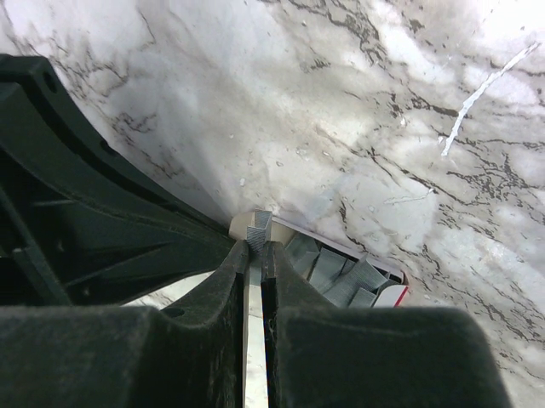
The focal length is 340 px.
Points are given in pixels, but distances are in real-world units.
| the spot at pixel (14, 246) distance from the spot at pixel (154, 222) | 4.9 cm |
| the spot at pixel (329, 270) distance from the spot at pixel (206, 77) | 10.7 cm |
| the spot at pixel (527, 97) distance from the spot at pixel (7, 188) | 17.2 cm |
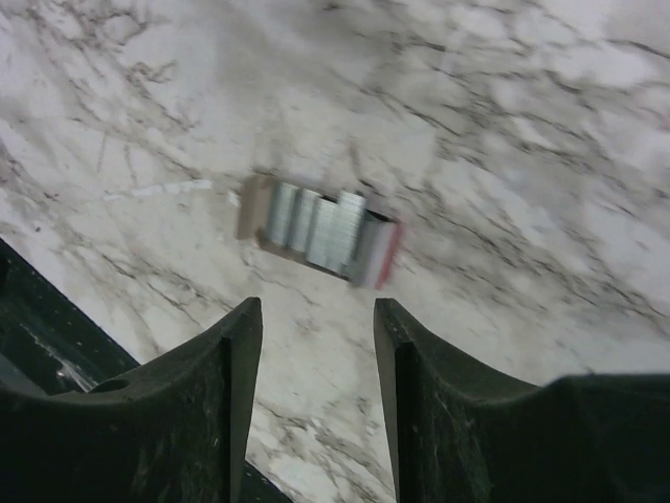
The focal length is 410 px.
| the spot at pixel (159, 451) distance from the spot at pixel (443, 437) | 4.3 cm |
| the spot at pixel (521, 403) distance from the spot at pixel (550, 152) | 15.6 cm |
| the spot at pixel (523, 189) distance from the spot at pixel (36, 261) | 35.3 cm |
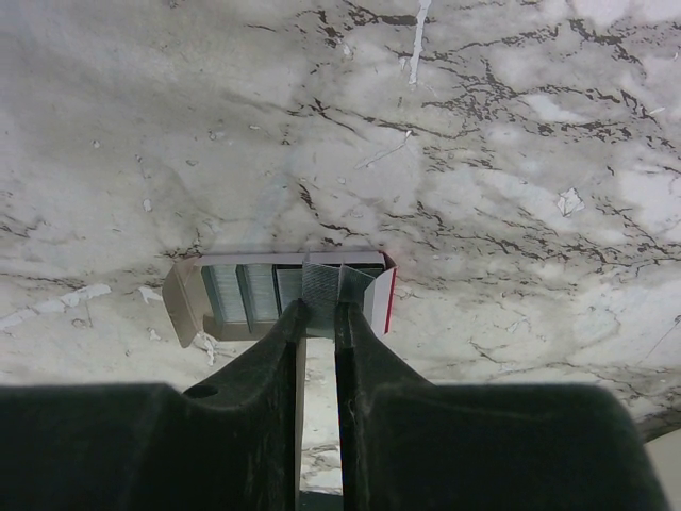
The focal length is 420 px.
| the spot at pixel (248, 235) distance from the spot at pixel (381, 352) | 7.3 cm |
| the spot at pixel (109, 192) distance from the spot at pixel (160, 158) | 2.3 cm |
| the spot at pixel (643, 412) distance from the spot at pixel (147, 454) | 30.1 cm |
